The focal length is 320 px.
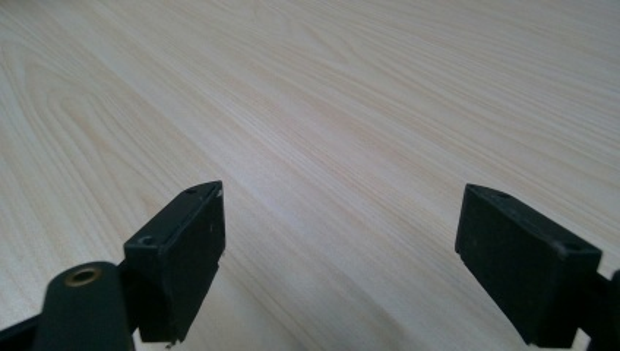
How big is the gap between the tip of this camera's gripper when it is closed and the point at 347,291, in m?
0.047

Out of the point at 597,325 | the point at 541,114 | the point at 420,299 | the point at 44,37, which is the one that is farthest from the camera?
the point at 44,37

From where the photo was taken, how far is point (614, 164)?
0.189 m

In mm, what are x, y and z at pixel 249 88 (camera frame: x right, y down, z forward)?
(-41, -59, 215)

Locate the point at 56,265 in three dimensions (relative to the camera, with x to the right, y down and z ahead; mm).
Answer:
(-106, 38, 131)

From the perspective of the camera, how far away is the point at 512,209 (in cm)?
7.9

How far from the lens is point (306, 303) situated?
0.128 meters

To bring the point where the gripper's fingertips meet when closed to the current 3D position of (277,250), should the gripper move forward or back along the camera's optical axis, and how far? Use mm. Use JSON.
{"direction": "forward", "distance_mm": 29}

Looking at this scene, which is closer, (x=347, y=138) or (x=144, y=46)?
(x=347, y=138)

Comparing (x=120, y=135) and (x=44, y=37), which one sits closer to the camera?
(x=120, y=135)

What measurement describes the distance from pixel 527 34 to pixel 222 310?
0.344 meters

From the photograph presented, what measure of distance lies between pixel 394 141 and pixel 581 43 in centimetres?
24.1

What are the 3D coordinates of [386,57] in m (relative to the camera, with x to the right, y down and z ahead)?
(0.061, -0.093, 0.250)

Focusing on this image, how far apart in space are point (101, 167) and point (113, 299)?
136 millimetres

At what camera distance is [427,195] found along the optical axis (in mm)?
166

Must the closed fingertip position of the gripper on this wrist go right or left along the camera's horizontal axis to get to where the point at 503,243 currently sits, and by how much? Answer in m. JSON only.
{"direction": "right", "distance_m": 0.039}

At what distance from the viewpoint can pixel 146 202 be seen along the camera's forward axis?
153 millimetres

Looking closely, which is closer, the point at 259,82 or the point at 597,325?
the point at 597,325

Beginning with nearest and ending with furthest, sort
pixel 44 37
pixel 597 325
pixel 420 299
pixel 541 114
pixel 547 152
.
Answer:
pixel 597 325 → pixel 420 299 → pixel 547 152 → pixel 541 114 → pixel 44 37

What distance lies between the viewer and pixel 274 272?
0.135 metres

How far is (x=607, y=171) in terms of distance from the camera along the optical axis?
0.607ft

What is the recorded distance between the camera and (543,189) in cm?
17.4

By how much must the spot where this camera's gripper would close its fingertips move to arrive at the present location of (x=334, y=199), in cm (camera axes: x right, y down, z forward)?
(0.4, 0.6, 4.9)

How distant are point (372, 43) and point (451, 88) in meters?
0.077

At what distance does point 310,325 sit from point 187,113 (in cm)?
14.2

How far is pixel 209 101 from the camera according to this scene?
0.204m

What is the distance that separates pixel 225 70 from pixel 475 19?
0.247 meters
